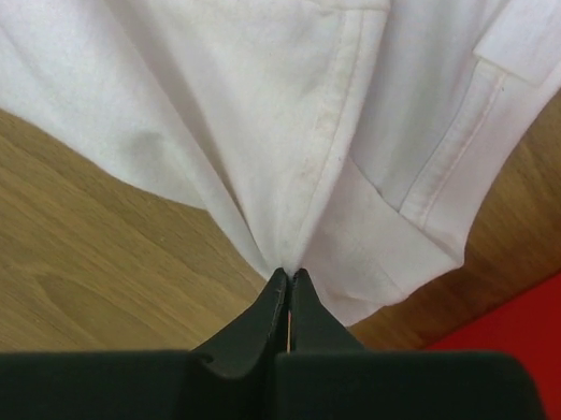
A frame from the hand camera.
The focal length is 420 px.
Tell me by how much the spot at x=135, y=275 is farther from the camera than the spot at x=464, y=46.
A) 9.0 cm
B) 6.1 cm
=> B)
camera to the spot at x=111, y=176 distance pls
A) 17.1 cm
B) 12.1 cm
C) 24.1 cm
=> A)
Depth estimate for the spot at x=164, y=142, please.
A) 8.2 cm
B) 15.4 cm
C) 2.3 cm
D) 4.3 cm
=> B)
